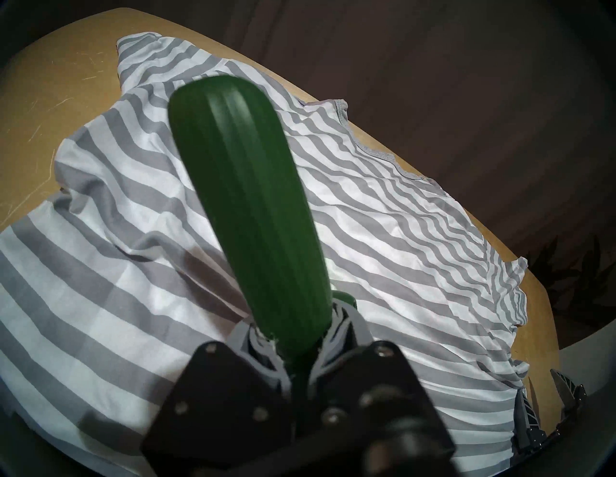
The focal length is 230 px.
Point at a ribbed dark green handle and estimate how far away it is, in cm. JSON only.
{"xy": [229, 138], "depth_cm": 6.0}
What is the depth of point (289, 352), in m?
0.09
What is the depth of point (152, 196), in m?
0.15
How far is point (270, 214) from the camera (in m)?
0.07
